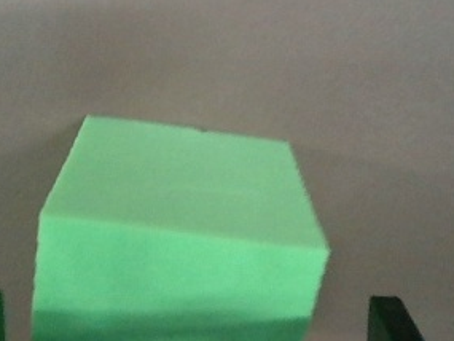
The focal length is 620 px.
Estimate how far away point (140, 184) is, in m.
0.137
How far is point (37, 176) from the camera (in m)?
0.180
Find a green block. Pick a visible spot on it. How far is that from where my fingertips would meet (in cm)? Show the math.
Where the fingertips would meet: at (187, 326), depth ≈ 16.4 cm
Green block: at (183, 249), depth ≈ 12.1 cm
Ahead = object depth - fingertip depth = 12.1 - 16.4 = -4.3 cm
Right of the fingertips ≈ 0.2 cm
Down from the fingertips ≈ -3.2 cm
Distance = √(ahead² + right² + down²) = √((-4.3)² + 0.2² + (-3.2)²) = 5.4 cm
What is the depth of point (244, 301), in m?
0.125
